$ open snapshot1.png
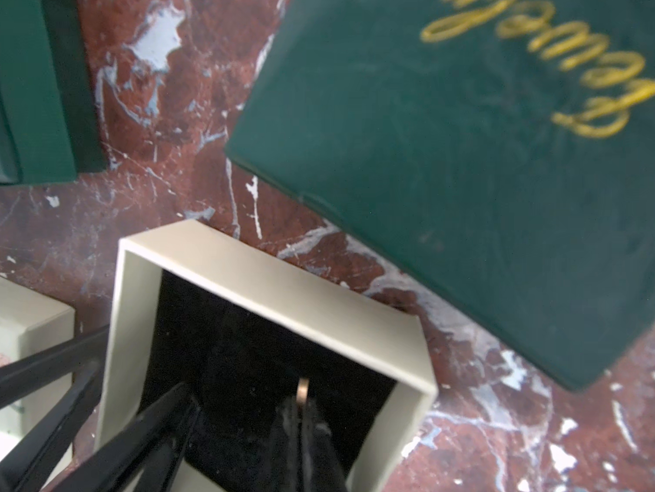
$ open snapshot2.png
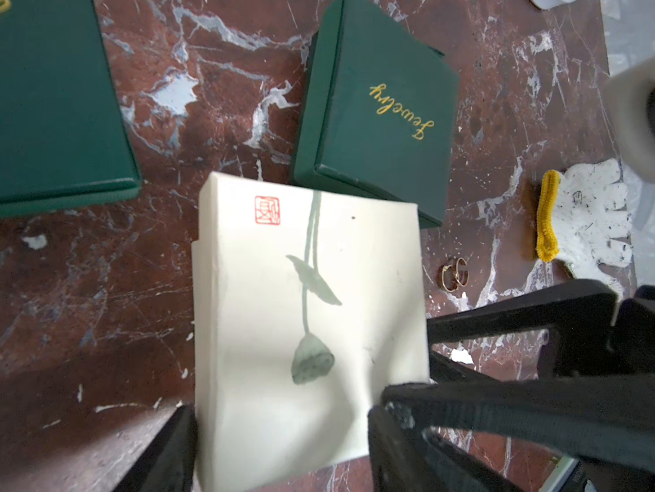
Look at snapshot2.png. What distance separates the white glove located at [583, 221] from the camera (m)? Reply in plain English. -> By my estimate, the white glove located at [583, 221] is 0.352m from the camera.
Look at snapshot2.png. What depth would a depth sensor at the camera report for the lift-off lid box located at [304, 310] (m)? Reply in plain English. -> The distance from the camera to the lift-off lid box located at [304, 310] is 0.099m.
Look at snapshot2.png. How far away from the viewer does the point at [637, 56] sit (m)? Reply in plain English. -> By my estimate, the point at [637, 56] is 0.481m from the camera.
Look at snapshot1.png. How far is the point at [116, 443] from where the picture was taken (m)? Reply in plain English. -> The camera depth at the point at [116, 443] is 0.075m.
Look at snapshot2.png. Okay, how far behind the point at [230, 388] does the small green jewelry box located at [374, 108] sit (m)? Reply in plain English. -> The additional distance from the camera to the small green jewelry box located at [374, 108], beyond the point at [230, 388], is 0.063m.
